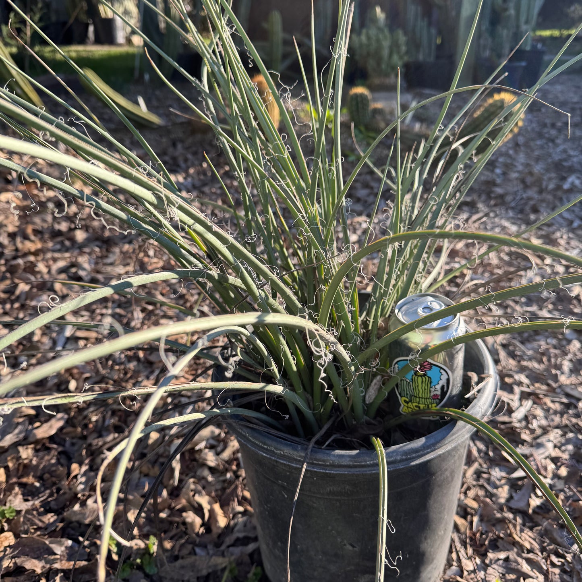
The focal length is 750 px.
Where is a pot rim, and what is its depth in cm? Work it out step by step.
Location: (394, 451)
Endpoints: (248, 446), (492, 406)
Size in pixels = sqrt((492 - 248)^2 + (446 - 406)^2) = 247 px
Actual size: about 22.1 cm
Distance from the camera = focal length * actual size / size in pixels = 750 * 22.1 / 247 = 67.1 cm
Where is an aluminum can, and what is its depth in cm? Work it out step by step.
Location: (433, 369)
Endpoints: (423, 293), (429, 421)
Size in pixels = sqrt((429 - 423)^2 + (421 - 293)^2) = 128 px
Actual size: about 11.8 cm
Distance from the camera = focal length * actual size / size in pixels = 750 * 11.8 / 128 = 69.1 cm
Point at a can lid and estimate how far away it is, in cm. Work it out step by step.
Location: (424, 309)
Endpoints: (396, 307), (458, 314)
Size in pixels = sqrt((458 - 396)^2 + (314 - 307)^2) = 62 px
Actual size: about 5.7 cm
Distance from the camera = focal length * actual size / size in pixels = 750 * 5.7 / 62 = 69.0 cm
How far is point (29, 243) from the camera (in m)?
1.003
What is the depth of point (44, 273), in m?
0.980
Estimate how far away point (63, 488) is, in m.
0.824
